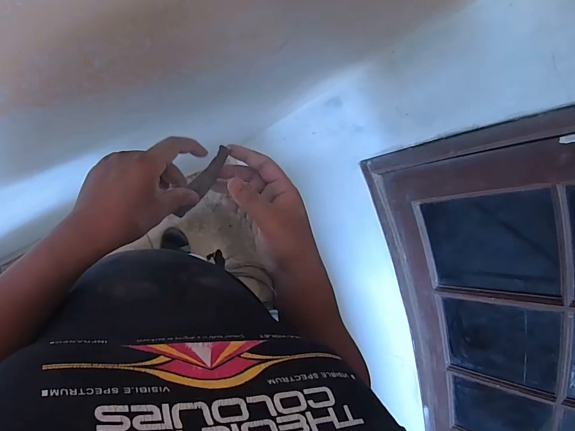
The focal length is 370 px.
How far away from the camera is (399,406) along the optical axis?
101.4 centimetres

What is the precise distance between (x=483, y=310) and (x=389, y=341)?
32.3 centimetres

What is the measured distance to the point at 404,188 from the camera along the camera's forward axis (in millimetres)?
780

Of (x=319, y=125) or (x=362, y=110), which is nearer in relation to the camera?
(x=362, y=110)

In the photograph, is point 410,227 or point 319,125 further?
point 319,125

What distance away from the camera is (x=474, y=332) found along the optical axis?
0.745m

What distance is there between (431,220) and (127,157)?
2.183 feet

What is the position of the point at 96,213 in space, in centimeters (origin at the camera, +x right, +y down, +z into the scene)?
(-15.7, -0.4, 27.4)

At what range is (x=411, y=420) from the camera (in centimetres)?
101.0

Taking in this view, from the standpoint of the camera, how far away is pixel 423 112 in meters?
0.644

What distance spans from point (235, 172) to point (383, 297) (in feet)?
2.208

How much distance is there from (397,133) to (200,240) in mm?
886

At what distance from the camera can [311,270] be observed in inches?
14.32

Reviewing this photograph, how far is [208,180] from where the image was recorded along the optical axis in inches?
14.54

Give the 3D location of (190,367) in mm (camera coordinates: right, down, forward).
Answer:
(-57, 96, 209)

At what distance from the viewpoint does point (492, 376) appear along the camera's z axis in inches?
28.05

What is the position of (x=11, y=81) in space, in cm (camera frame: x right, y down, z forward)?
(-15.5, -8.6, 16.0)

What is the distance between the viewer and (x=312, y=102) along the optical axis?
0.839 metres

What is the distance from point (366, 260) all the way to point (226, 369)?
0.768m

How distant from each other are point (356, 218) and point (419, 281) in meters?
0.225
